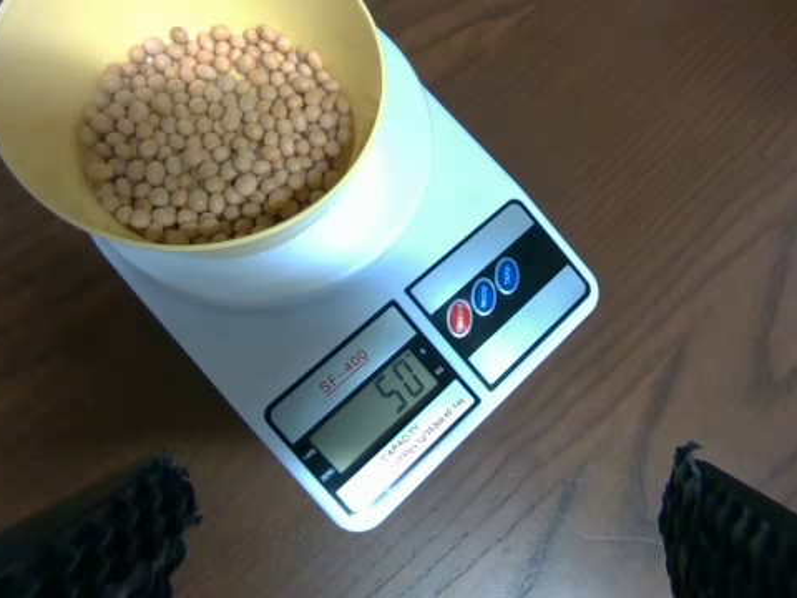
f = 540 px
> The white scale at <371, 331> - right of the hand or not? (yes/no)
No
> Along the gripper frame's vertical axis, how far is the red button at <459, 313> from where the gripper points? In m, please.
down by 0.033
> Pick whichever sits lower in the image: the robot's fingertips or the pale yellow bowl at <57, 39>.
The robot's fingertips
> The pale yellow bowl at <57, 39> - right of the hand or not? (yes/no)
No
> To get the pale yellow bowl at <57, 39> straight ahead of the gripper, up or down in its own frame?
up
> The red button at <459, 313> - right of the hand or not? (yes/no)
Yes
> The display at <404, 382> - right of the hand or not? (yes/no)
No
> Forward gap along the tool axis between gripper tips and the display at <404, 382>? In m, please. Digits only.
0.110
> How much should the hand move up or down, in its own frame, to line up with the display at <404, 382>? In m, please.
down by 0.053
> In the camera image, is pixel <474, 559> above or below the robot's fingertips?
Below
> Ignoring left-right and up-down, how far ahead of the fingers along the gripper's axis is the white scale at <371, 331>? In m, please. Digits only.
0.119
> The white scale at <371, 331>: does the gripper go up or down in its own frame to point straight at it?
down
